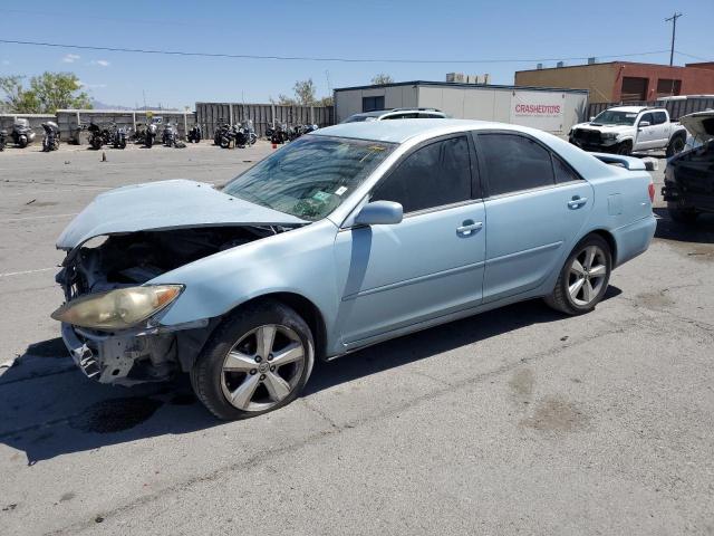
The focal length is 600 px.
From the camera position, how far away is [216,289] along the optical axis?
10.5 feet

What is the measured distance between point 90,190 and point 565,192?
11.5 meters

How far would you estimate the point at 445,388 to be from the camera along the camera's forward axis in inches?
155

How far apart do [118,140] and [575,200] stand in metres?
26.8

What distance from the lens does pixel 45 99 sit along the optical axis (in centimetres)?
6147

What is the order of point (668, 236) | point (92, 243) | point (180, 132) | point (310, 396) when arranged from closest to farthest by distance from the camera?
point (310, 396)
point (92, 243)
point (668, 236)
point (180, 132)

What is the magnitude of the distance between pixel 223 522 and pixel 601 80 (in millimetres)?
52030

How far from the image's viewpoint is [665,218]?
10.3 meters

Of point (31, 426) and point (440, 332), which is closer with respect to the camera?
point (31, 426)

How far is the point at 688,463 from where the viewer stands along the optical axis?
123 inches

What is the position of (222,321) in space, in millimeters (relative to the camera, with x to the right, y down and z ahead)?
(-746, 294, 3318)

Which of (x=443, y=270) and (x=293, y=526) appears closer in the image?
(x=293, y=526)

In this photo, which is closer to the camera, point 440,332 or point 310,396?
point 310,396

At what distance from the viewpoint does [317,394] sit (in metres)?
3.85

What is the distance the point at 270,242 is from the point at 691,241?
725cm

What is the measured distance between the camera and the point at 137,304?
3.10m

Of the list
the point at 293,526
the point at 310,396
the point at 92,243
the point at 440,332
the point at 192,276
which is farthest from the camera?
the point at 92,243

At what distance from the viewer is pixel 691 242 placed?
27.5 feet

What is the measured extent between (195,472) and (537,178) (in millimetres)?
3266

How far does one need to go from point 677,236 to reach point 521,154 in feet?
17.9

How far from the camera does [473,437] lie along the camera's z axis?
336cm

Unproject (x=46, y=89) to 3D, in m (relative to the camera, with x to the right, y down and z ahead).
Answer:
(-31.83, -18.23, 61.25)

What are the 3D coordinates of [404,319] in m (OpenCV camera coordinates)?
(0.32, 0.35, 4.00)
